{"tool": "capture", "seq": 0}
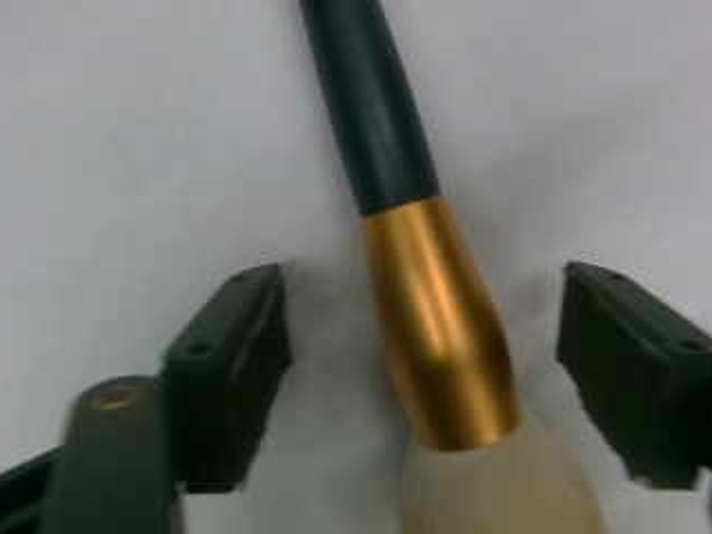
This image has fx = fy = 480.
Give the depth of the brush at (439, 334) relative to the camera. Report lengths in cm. 8.8 centimetres.
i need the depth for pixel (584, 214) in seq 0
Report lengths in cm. 11.0 centimetres.
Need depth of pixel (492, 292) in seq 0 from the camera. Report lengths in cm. 11.2 centimetres.
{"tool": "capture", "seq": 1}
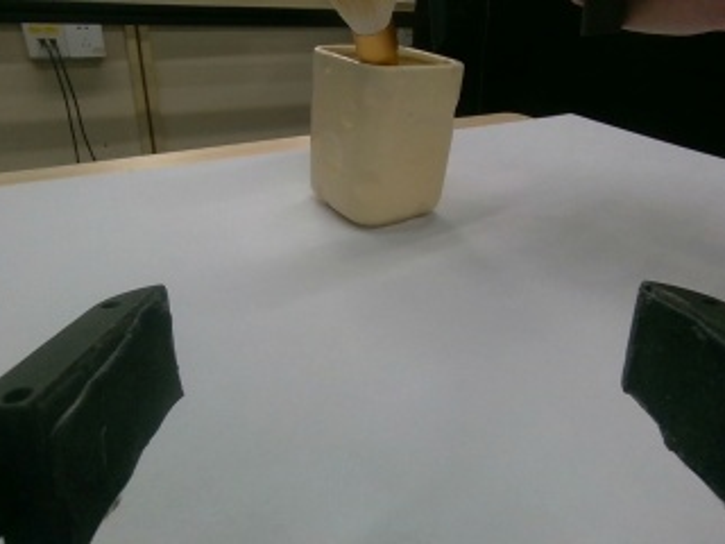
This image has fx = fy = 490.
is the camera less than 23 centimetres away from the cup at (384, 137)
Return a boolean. False
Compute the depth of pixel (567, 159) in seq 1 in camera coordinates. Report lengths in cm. 52.5 centimetres.
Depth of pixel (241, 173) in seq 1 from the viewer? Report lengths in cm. 42.2 centimetres.
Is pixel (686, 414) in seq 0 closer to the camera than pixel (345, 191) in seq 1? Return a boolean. True
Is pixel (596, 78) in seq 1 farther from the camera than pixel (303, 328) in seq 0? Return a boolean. True
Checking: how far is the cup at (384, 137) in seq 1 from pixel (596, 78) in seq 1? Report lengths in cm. 101.5 centimetres.
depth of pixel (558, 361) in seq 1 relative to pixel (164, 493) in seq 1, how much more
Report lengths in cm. 7.7 centimetres.
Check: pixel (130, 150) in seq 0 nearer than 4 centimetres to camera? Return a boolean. False
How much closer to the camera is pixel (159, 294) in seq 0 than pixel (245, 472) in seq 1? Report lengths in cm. 6.9 centimetres.
